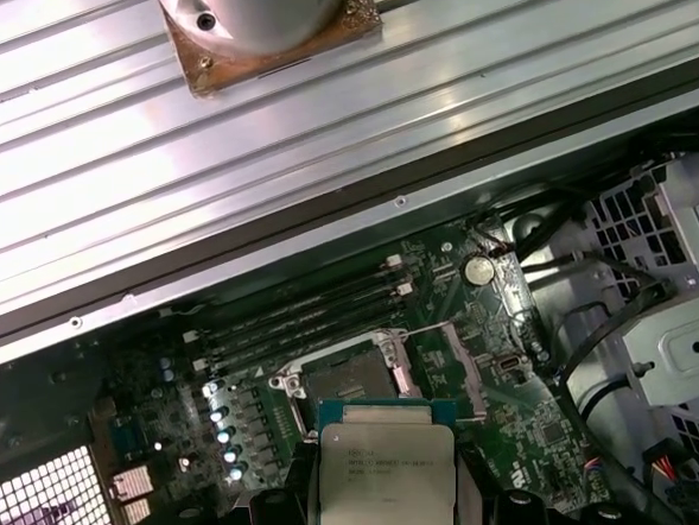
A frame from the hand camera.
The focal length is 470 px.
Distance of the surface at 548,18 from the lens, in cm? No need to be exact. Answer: About 37 cm
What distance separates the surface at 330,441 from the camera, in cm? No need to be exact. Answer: About 14 cm
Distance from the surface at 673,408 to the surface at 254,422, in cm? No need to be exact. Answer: About 29 cm
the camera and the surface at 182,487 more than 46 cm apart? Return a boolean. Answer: False
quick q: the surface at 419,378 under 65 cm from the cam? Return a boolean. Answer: True
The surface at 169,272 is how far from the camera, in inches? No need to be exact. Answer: About 7 in
